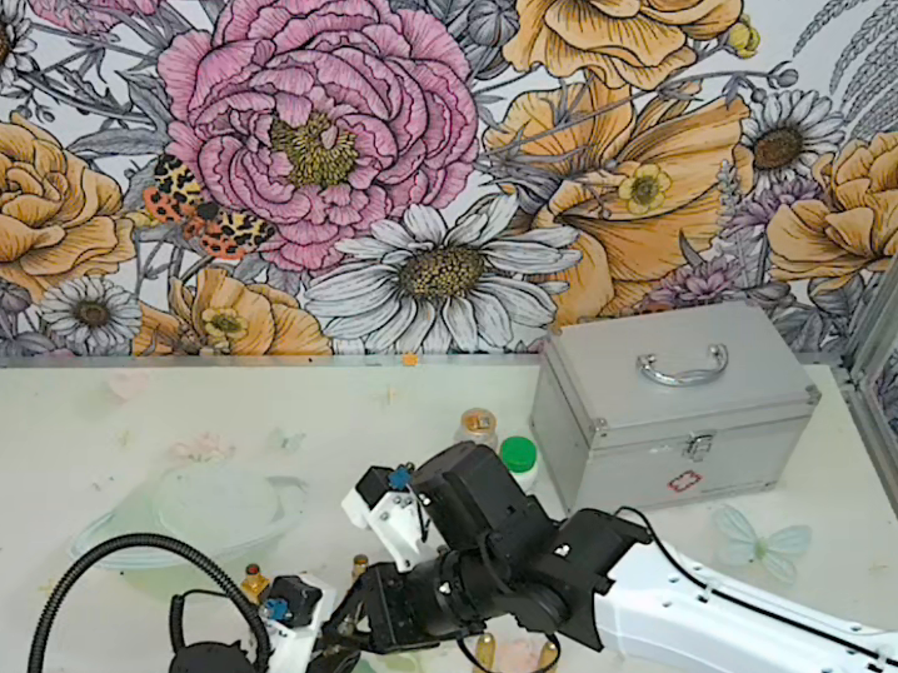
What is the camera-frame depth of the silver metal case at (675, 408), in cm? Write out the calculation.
Edge pixels: (675, 313), (675, 504)
Actual span ≈ 21.3 cm
Span in pixels = 504 - 313 = 191 px
Focal length ≈ 950 px
Distance = focal length × actual span / span in pixels = 950 × 21.3 / 191 = 105.9 cm
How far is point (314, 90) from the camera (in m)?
0.99
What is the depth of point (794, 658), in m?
0.51
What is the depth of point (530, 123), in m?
1.02
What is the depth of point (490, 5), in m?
0.93
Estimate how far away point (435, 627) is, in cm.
71.6
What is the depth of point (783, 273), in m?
1.18
